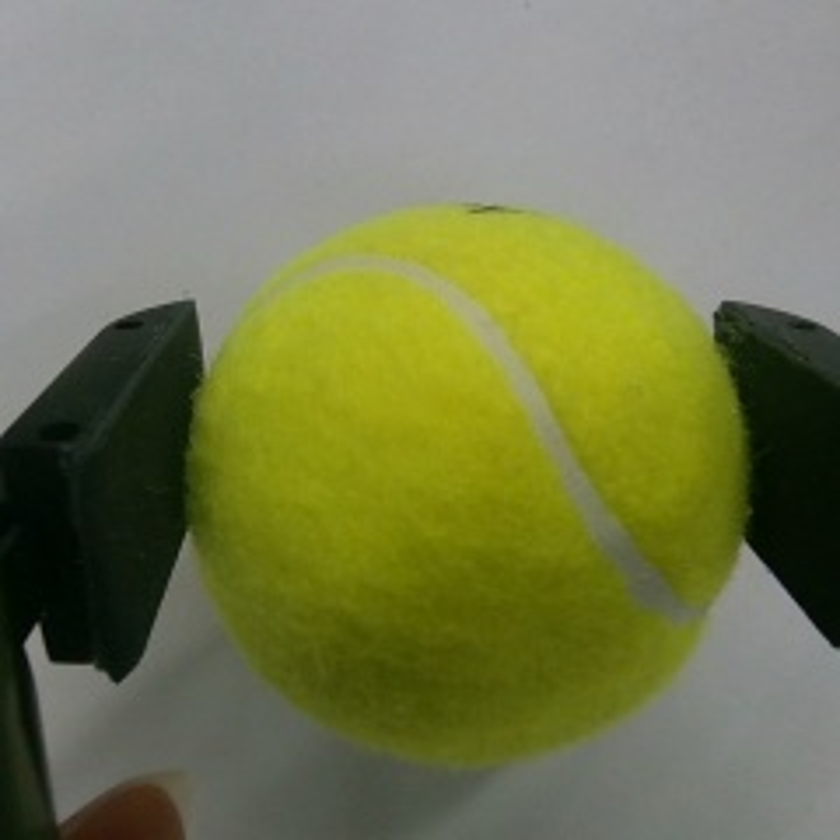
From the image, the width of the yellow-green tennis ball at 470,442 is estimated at 6.8 cm.
